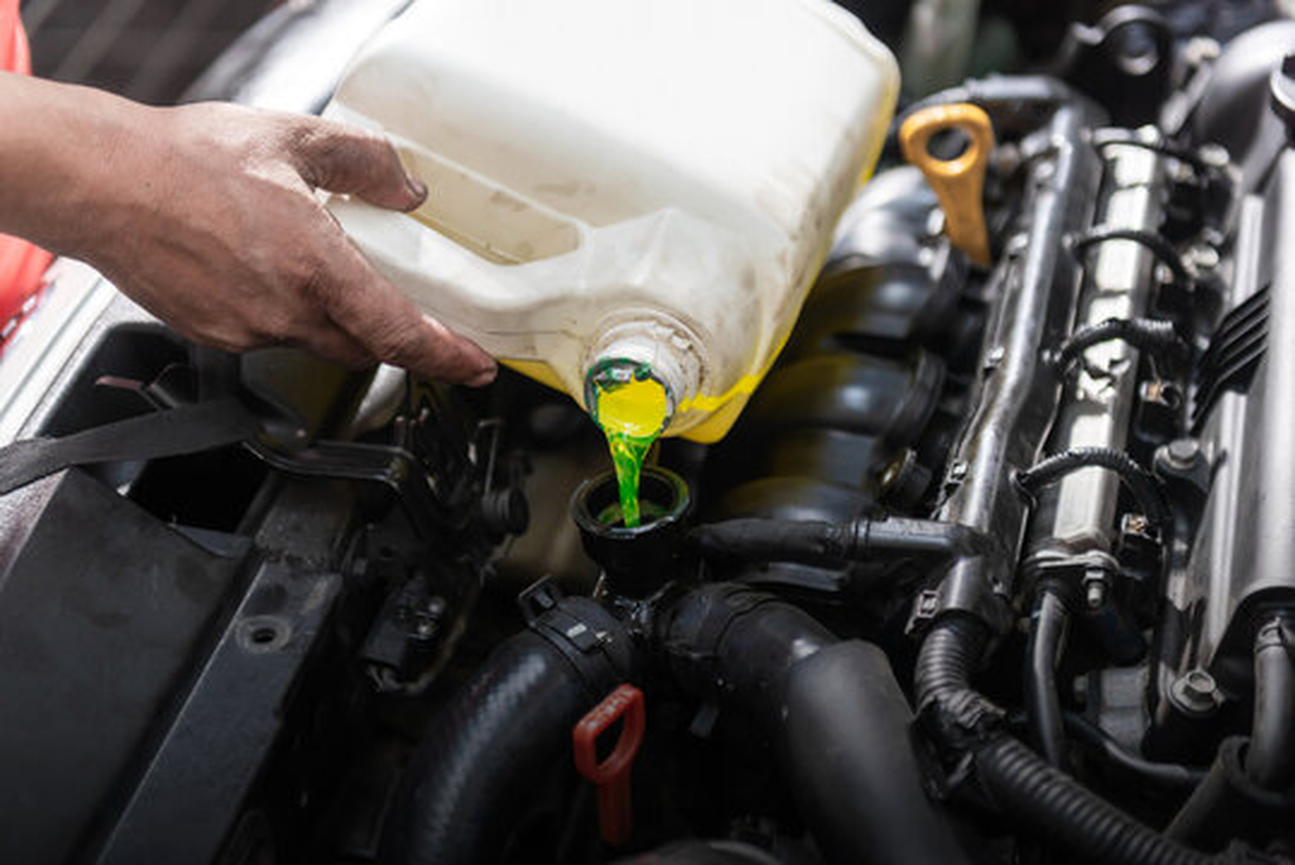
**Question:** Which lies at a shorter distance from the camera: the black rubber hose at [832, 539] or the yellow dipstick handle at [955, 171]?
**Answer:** The closer one is the black rubber hose.

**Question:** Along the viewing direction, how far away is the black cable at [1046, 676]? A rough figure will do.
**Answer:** Depth: 748 mm.

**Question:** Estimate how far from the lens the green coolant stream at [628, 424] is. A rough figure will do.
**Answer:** About 815 mm from the camera.

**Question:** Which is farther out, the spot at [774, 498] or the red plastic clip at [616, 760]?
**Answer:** Looks like the spot at [774, 498].

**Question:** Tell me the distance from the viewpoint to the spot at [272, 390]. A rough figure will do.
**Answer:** The spot at [272, 390] sits about 876 mm away.

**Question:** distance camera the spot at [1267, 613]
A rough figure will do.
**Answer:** 719 mm.

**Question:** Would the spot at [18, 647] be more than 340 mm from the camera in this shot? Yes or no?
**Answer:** Yes

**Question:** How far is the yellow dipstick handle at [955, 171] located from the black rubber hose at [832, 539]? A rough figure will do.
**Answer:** roughly 324 mm

